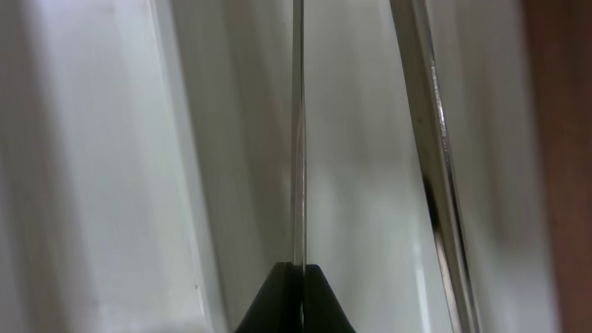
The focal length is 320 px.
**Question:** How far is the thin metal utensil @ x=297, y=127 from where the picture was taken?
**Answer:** About 5.9 inches.

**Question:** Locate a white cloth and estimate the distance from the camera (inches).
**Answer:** I'd need a view that shows the white cloth, and this one doesn't.

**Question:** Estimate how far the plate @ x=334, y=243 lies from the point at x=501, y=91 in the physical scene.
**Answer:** I can't answer that: there isn't a plate in the photo.

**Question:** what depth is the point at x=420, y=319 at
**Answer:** That's 6.4 inches.

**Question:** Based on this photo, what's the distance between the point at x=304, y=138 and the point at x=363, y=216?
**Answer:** Around 1.9 inches, point to point.

